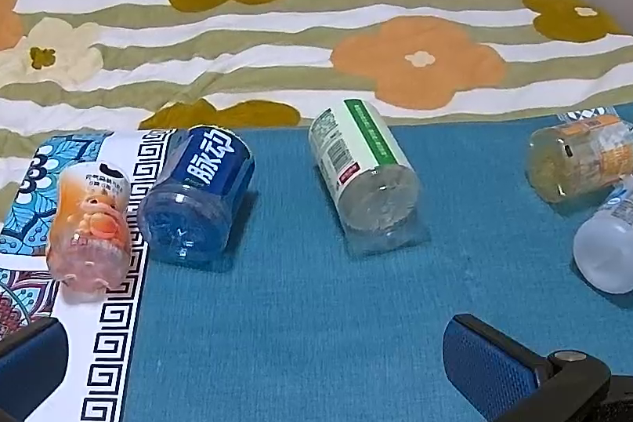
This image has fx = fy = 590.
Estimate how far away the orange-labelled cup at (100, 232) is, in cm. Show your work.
Actual span ~ 5.4 cm
Endpoints: (49, 232), (129, 232)
Span in the image = 129 - 49 = 80 px
Distance = focal length * actual span / span in the image = 590 * 5.4 / 80 = 39.8 cm
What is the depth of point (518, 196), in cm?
43.5
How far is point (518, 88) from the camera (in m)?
0.84
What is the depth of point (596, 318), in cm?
34.3
